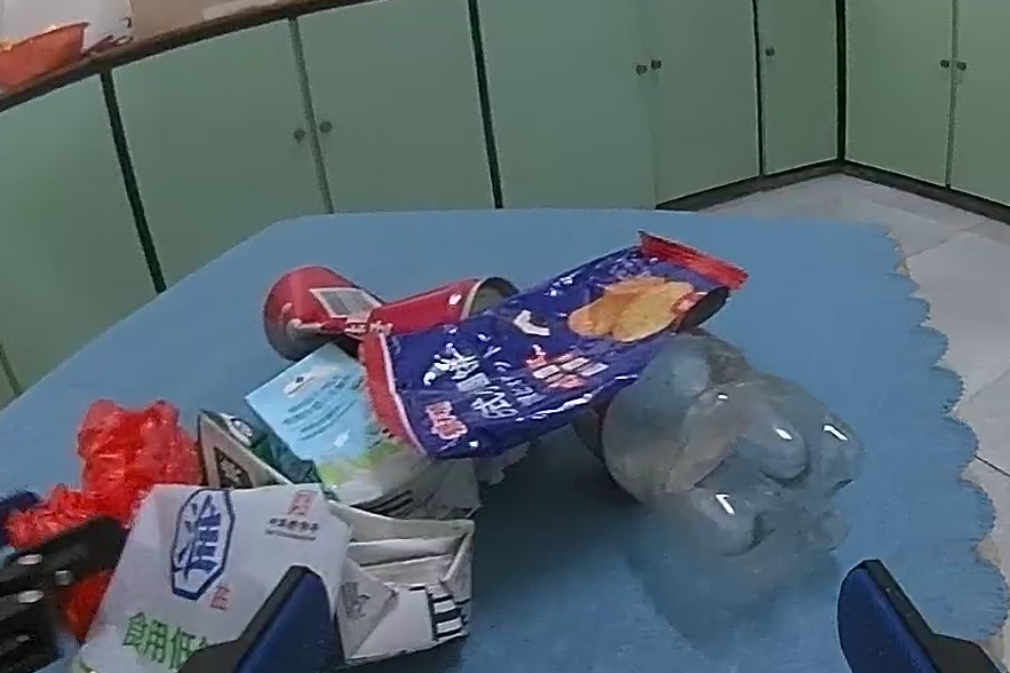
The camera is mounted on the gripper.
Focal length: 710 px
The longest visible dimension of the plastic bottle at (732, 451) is 3.1 inches.
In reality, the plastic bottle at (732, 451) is 2.1 inches wide.
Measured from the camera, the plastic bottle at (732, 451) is 7.4 inches away.
